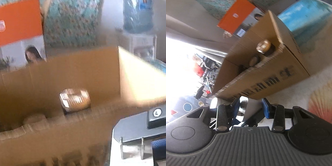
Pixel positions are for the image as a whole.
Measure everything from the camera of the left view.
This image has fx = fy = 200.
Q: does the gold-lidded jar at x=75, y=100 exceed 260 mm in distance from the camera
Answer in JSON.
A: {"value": true}
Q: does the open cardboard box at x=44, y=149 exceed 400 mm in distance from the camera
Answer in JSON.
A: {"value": false}
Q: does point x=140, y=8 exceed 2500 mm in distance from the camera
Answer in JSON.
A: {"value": false}
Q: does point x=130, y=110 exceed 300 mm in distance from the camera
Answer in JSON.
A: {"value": false}
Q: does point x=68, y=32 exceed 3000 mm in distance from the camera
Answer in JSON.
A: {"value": false}
